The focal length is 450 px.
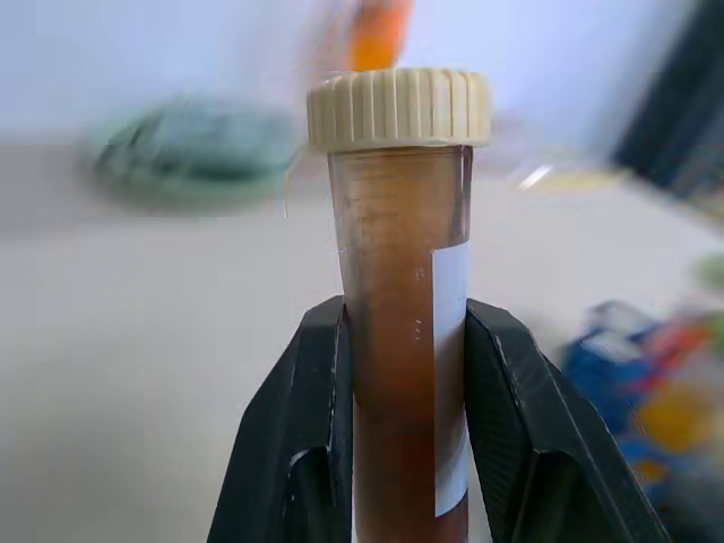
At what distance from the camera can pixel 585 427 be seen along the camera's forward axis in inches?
2.37

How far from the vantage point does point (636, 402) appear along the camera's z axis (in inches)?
8.72

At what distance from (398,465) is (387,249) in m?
0.042

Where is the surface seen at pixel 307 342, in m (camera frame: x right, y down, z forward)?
(-0.009, 0.012, 0.075)

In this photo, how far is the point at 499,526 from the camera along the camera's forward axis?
0.070 m

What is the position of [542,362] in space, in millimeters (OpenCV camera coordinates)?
(28, 14, 69)

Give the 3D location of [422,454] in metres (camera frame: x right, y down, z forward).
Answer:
(0.011, 0.034, 0.084)

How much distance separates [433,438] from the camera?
0.274 ft

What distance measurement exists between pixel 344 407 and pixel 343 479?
10 millimetres

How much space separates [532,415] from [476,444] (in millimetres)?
20

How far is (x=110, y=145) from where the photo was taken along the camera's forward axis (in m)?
0.392

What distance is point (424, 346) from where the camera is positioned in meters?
0.079

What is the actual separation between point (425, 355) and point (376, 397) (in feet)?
0.042

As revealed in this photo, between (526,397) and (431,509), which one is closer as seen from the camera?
(526,397)

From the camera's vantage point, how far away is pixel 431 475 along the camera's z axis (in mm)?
85

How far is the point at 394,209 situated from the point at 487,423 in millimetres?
38

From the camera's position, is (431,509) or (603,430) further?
(431,509)

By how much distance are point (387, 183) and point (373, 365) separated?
0.033 metres

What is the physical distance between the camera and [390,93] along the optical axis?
0.068m

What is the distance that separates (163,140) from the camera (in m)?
0.392
